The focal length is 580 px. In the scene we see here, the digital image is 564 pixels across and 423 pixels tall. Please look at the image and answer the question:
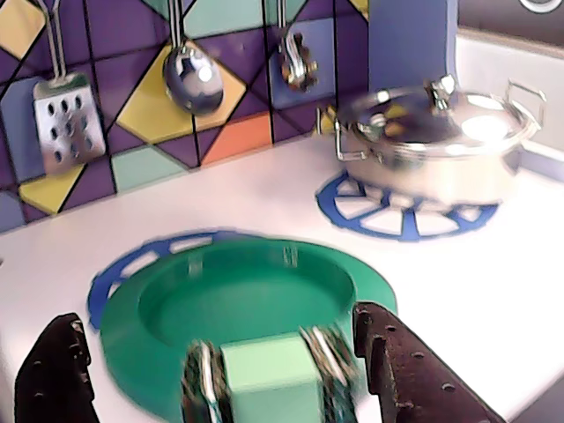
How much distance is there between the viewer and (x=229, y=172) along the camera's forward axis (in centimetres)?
42.6

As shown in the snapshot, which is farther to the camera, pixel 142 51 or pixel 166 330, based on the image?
pixel 142 51

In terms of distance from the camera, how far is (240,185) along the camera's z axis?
407 mm

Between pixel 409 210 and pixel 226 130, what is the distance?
153 mm

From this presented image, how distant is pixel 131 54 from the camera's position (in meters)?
0.36

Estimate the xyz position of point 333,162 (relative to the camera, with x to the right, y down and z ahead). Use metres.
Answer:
(0.022, -0.035, 0.437)

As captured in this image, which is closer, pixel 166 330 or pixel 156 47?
pixel 166 330

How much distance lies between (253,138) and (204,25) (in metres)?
0.10

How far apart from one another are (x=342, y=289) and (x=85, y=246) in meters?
0.16

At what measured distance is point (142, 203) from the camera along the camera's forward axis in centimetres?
38.4

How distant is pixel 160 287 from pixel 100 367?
0.150 feet

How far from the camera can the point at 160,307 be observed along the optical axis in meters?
0.26

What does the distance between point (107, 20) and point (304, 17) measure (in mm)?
152

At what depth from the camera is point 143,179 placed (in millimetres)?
400

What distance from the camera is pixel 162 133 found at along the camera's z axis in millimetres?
396

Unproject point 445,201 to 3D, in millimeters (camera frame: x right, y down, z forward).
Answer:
(86, -5, 350)

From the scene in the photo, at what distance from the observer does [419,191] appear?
1.149 feet

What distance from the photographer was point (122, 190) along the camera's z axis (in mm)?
393

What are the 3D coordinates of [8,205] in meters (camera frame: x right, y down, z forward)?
(-0.182, -0.002, 0.343)

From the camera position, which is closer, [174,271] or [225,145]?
[174,271]
